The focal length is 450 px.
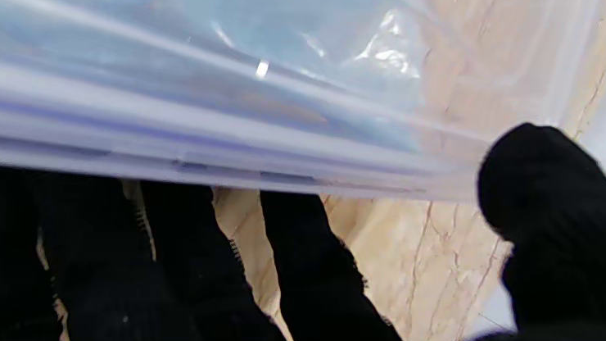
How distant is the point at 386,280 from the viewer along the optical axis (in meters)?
0.26

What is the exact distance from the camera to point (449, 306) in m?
0.32

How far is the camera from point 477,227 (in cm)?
31.8

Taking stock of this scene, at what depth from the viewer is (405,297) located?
0.28m

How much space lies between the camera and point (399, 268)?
26.5 centimetres

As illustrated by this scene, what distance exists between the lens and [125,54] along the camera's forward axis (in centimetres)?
11.1

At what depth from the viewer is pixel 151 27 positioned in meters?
0.11

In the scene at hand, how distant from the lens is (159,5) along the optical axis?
112mm

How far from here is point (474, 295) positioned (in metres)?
0.35
